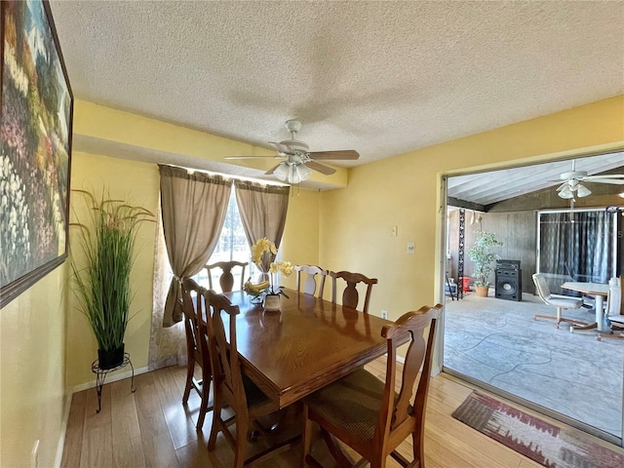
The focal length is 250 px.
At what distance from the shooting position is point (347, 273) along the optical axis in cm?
231

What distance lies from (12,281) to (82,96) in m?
1.78

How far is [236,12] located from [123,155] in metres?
1.90

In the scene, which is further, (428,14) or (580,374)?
(580,374)

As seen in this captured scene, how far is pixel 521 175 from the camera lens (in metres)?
2.78

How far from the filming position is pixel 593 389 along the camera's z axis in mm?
2342

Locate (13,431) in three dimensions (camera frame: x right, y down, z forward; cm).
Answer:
(-93, 62, 79)

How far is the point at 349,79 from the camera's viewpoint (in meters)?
1.59

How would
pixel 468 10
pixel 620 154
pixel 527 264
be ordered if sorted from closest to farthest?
pixel 468 10 → pixel 620 154 → pixel 527 264

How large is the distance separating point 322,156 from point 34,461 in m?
2.15

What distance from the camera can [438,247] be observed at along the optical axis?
267cm

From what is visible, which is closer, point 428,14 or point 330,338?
point 428,14

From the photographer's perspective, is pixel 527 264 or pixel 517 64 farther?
pixel 527 264

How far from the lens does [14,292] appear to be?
72cm

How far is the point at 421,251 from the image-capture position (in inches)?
110

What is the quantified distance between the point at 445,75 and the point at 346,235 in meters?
2.40

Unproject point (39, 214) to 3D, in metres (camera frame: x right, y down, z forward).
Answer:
(-1.06, -0.07, 0.98)

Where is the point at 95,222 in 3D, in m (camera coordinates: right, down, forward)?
(-2.01, -0.10, 2.33)

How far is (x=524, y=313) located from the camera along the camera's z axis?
3.80 meters

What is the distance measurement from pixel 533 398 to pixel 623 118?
2299 millimetres

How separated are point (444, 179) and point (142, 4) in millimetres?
2715

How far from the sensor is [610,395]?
2.25 metres

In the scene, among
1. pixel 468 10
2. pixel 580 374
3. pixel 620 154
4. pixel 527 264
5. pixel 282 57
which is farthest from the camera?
pixel 527 264
